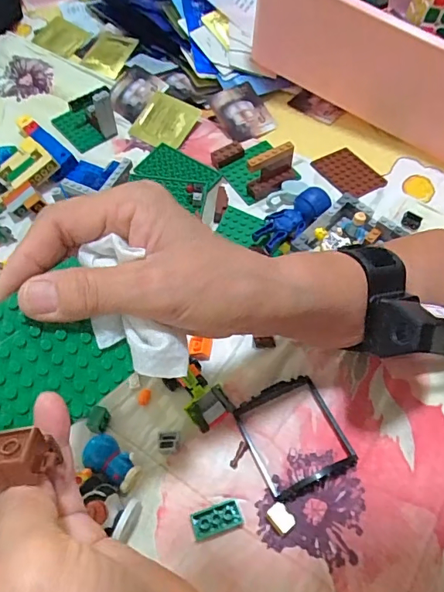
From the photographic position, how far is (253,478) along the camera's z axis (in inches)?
12.53

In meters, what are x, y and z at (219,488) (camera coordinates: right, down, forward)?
(-0.002, 0.131, 0.315)

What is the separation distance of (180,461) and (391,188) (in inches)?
12.66

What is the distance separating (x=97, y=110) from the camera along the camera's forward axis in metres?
0.485

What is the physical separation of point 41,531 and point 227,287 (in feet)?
0.396

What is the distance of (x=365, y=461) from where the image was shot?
0.323 m

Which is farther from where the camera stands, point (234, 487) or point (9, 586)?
point (234, 487)

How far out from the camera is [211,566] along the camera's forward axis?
0.293m

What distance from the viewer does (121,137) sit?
0.510 m

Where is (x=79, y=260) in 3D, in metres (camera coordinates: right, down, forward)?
(-0.070, -0.017, 0.228)

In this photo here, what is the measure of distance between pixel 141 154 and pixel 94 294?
1.052 feet

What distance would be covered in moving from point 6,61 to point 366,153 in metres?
0.444

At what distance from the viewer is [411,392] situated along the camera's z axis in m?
0.354

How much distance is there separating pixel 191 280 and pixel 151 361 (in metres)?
0.042

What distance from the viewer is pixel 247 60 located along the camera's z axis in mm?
519

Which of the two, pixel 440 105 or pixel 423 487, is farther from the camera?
pixel 440 105

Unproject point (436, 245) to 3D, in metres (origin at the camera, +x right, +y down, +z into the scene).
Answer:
(0.157, -0.037, 0.339)

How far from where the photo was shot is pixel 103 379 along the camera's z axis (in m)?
0.219

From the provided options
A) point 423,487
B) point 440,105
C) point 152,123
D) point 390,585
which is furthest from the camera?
point 152,123

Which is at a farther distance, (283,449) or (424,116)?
(424,116)

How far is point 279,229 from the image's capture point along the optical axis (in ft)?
1.338

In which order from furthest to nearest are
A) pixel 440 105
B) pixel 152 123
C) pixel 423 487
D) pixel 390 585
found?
pixel 152 123
pixel 440 105
pixel 423 487
pixel 390 585

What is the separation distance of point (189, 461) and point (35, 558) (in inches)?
7.85
